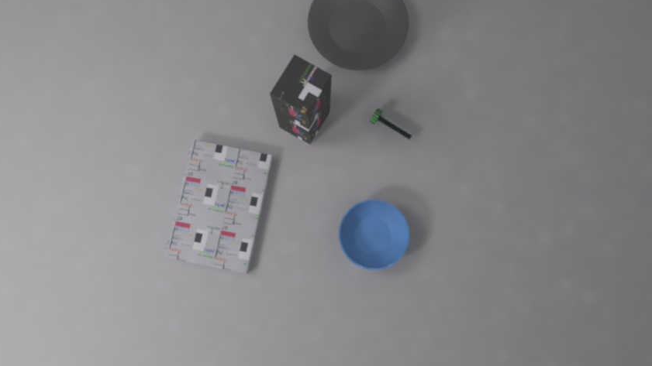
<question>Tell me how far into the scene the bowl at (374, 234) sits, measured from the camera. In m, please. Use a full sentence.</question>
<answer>The depth of the bowl at (374, 234) is 1.028 metres.</answer>
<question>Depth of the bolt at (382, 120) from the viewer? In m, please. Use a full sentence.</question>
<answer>The bolt at (382, 120) lies at roughly 1.046 metres from the camera.</answer>
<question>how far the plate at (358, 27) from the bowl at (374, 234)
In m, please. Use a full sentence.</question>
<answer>The real-world distance between the plate at (358, 27) and the bowl at (374, 234) is approximately 0.389 metres.</answer>
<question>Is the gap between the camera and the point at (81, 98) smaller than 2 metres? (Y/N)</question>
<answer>Y</answer>
